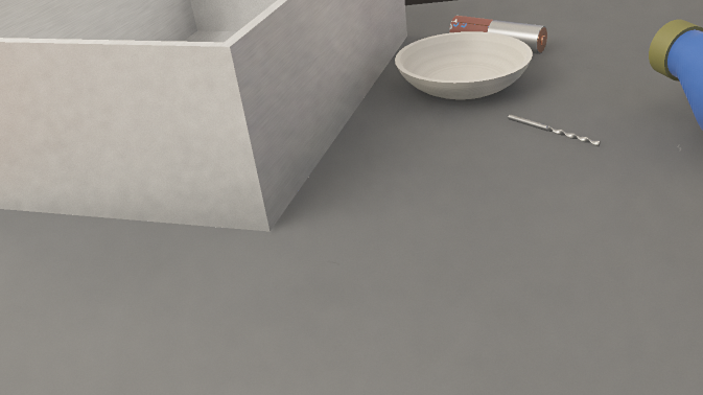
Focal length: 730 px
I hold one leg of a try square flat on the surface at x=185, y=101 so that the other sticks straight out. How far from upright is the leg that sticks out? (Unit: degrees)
around 90°
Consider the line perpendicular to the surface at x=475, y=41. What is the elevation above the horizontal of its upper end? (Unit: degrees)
around 28°
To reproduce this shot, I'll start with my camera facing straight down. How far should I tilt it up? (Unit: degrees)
around 59°
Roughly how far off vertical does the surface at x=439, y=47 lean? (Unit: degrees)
around 33°
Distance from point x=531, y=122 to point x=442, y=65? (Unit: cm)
around 9.4 cm
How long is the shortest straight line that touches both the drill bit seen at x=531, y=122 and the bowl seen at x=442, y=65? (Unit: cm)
around 1.9 cm
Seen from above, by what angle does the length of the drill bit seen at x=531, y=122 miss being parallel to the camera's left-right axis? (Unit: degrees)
around 46°
